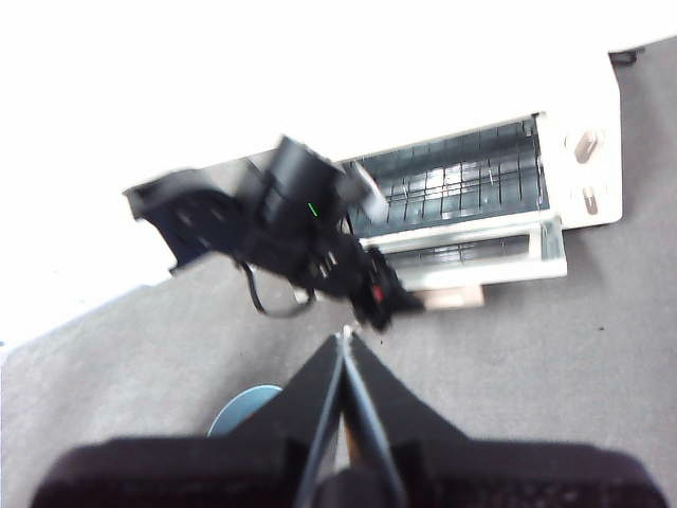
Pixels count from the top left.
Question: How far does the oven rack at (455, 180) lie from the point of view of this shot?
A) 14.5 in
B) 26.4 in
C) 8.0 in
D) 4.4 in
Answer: B

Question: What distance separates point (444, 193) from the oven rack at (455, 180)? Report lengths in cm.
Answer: 2.5 cm

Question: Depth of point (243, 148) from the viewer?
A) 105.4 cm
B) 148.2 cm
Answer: A

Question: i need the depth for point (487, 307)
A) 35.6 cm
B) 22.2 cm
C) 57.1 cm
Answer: C

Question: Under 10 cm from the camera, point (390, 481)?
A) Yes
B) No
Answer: A

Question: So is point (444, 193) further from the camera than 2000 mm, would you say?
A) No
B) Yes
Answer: A

